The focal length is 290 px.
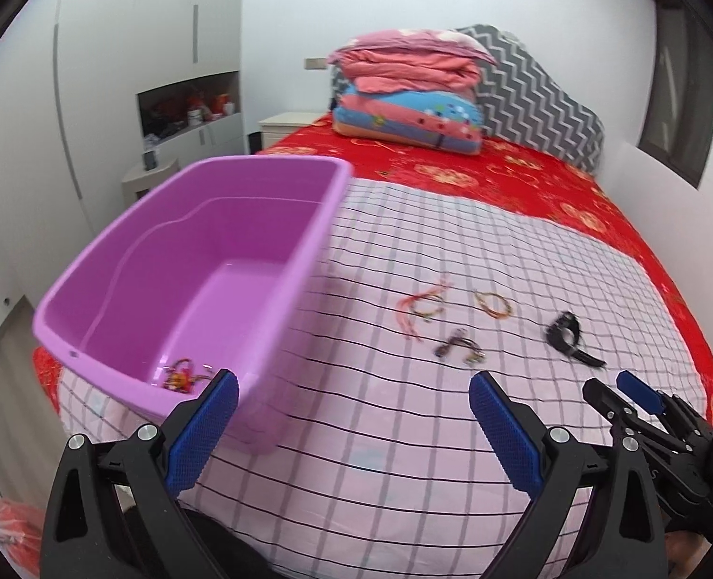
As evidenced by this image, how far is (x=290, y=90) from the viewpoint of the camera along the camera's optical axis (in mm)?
1790

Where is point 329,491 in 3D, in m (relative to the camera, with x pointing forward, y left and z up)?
(0.239, 0.027, -0.202)

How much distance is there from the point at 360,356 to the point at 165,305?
0.277 metres

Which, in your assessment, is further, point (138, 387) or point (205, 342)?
point (205, 342)

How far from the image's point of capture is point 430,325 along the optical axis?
41.2cm

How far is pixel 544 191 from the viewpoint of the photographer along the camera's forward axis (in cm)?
95.0

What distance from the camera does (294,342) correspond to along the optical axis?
26.8 centimetres

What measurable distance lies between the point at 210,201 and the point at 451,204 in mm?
580

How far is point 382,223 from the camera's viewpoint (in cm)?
60.2

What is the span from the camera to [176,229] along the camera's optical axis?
34.6cm

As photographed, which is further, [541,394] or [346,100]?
[346,100]

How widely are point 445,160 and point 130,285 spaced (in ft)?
3.618

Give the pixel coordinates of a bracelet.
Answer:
(180, 377)

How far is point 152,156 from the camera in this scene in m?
1.021

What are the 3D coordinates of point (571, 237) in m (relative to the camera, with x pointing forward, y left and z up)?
(0.674, -0.633, 0.153)

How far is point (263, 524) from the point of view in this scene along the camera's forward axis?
0.209 m

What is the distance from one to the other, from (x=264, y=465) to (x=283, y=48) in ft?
7.849

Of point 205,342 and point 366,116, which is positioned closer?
point 205,342
